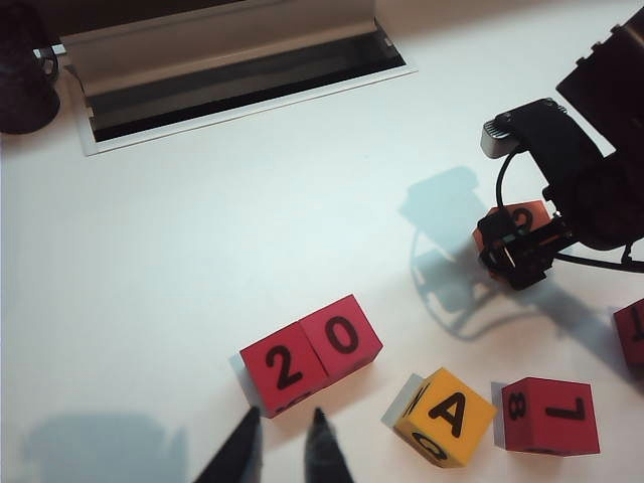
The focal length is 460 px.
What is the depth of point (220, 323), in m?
0.409
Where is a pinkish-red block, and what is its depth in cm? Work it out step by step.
Position in the image: (340, 334)
Endpoints: (315, 351), (370, 324)
Size in the image = √((370 - 315)² + (351 - 324)²) = 61 px
Actual size ≈ 4.9 cm
Distance = focal length × actual size / size in the image = 460 × 4.9 / 61 = 37.0 cm
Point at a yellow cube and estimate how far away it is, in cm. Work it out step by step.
Position in the image: (446, 418)
Endpoints: (422, 453), (470, 388)
Size in the image = √((470 - 422)² + (453 - 388)²) = 81 px
Actual size ≈ 6.5 cm
Distance = focal length × actual size / size in the image = 460 × 6.5 / 81 = 36.9 cm
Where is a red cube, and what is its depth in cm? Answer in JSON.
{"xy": [548, 415], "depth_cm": 34.7}
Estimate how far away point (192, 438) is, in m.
0.365
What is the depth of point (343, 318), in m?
0.368
